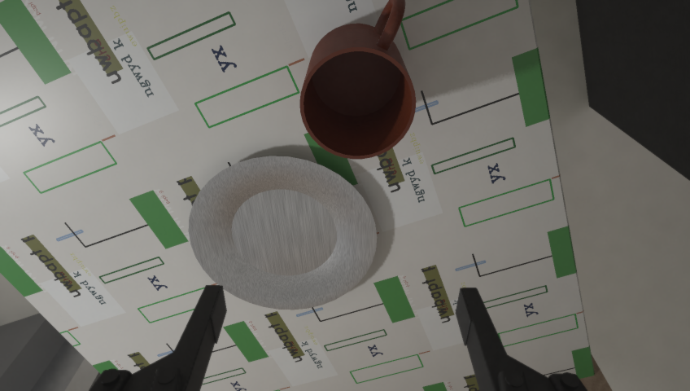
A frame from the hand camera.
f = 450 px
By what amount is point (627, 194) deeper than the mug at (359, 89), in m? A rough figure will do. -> 1.0 m farther.
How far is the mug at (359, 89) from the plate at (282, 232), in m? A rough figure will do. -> About 0.2 m, straight-line.
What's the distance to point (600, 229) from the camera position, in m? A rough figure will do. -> It's roughly 1.5 m from the lens.
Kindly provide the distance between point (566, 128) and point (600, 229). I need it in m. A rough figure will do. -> My estimate is 0.4 m.
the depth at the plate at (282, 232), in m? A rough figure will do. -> Close to 0.5 m.
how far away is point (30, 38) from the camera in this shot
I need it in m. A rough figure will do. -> Point (30, 38) sits about 0.4 m away.
